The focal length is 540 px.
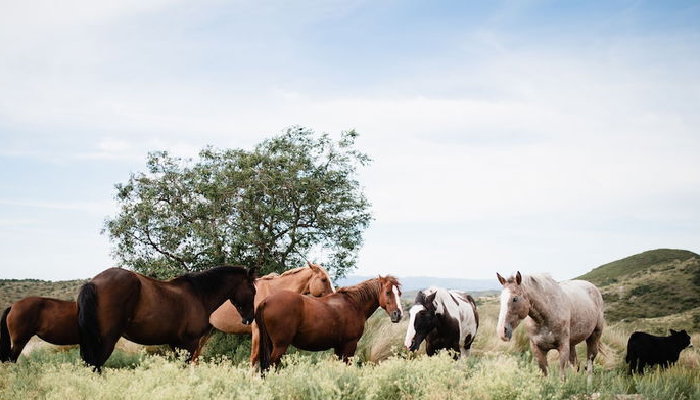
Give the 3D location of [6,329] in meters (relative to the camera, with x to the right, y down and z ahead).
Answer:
(-7.11, 2.69, 11.12)

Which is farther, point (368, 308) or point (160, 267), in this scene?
point (160, 267)

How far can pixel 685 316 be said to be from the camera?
44907 mm

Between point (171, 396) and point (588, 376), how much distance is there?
6.27 metres

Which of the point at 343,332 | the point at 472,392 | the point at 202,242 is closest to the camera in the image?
the point at 472,392

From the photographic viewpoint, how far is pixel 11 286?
56936 mm

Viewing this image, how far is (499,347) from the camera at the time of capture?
1403cm

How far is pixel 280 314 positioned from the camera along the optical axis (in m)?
8.94

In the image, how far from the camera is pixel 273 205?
18.7 metres

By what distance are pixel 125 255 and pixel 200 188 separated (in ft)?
13.7

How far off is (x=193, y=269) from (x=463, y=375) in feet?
45.3

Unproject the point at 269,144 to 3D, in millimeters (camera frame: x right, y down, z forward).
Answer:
(-3049, -2079, 20355)

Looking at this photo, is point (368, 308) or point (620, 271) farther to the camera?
point (620, 271)

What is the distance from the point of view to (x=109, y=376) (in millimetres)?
7772

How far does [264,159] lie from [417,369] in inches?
528

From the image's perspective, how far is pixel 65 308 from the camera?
11.7 m

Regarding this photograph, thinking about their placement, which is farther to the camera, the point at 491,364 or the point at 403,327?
the point at 403,327

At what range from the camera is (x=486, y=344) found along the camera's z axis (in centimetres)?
1433

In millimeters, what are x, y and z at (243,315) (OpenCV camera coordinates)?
(-2126, 2307, 10805)

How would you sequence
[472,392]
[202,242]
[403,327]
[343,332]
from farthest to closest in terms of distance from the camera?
[202,242] > [403,327] > [343,332] > [472,392]

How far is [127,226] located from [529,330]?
1566 cm

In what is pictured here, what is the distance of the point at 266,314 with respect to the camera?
29.4ft

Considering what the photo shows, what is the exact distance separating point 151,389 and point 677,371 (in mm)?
9105
